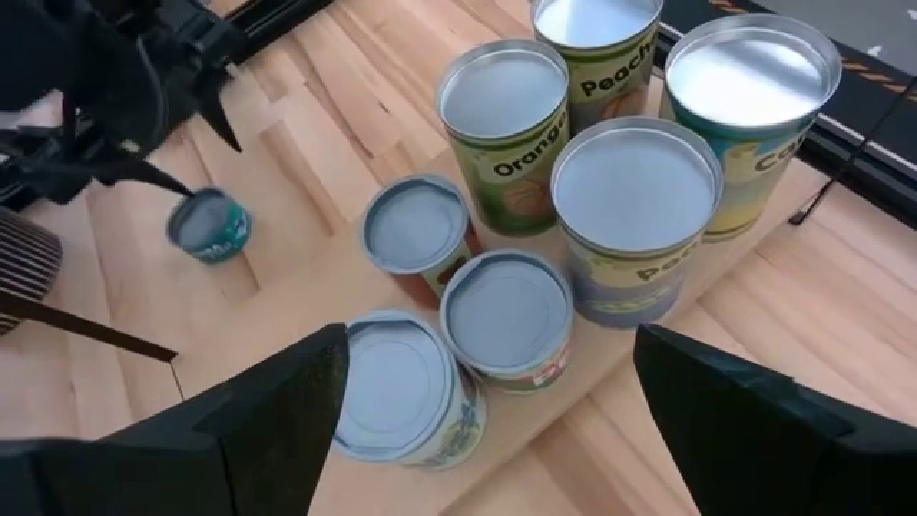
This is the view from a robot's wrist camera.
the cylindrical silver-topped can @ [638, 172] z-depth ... 201 mm
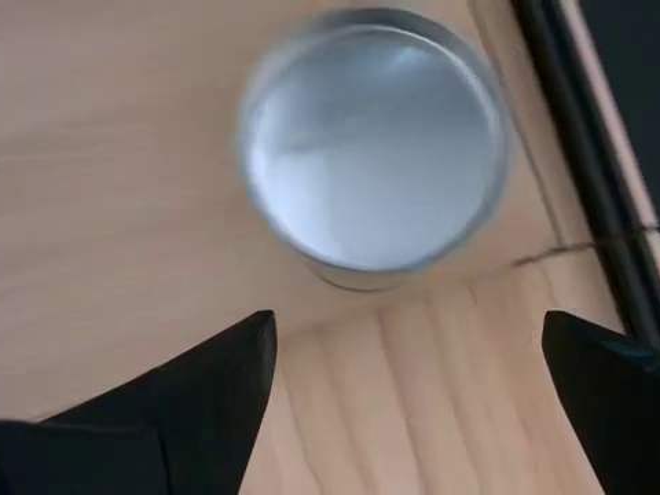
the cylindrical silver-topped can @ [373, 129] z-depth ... 112 mm
